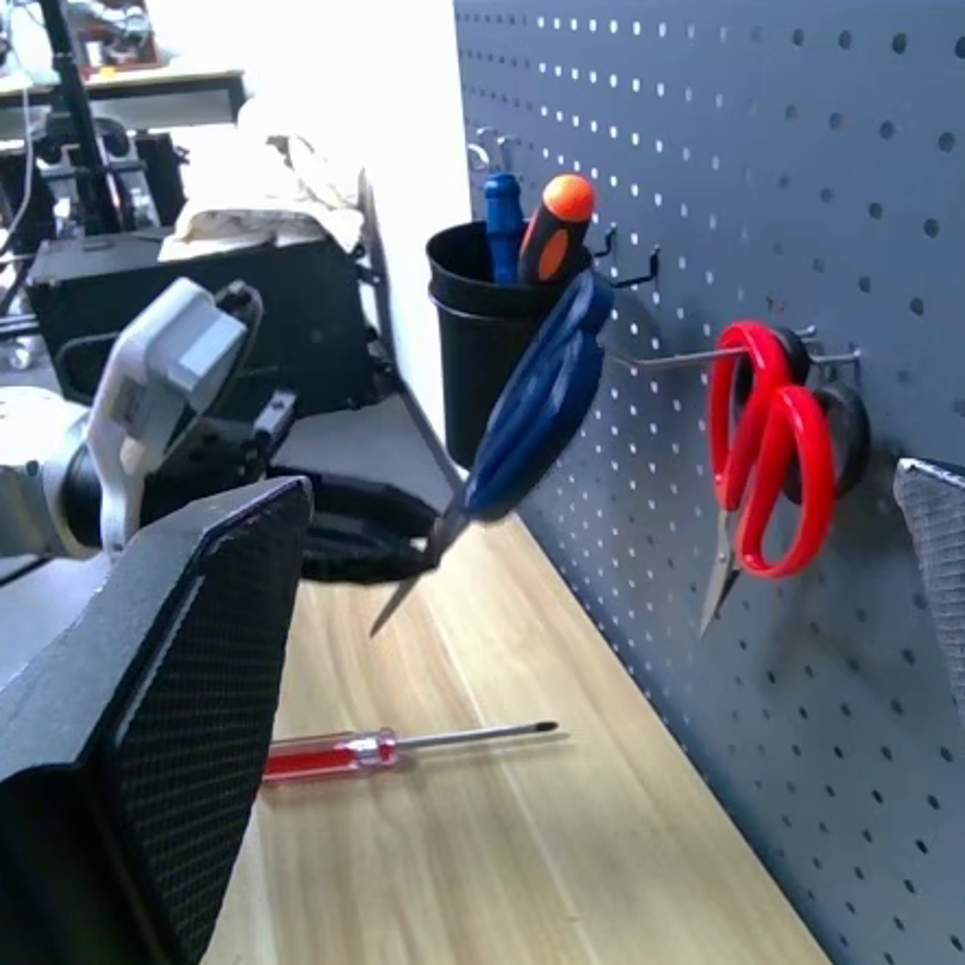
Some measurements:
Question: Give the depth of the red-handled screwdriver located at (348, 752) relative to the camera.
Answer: 488 mm

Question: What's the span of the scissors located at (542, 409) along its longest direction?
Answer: 82 mm

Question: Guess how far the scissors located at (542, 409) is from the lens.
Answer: 246 mm

